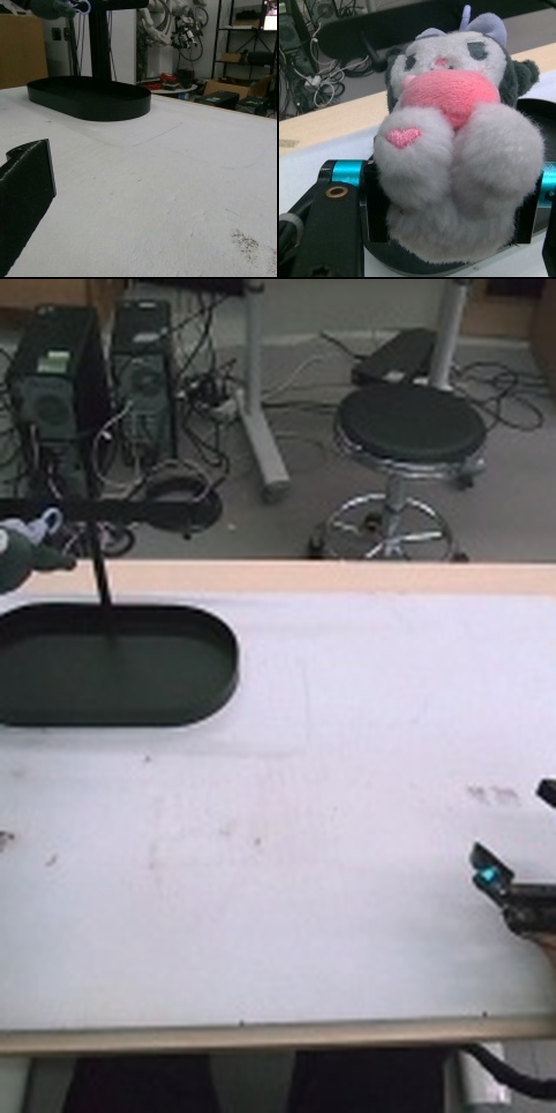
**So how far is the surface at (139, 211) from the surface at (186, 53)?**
Roughly 11.1 feet.

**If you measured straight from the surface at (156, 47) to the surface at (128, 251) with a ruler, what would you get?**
Around 9.7 feet.

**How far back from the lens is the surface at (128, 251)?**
The depth is 0.5 feet.

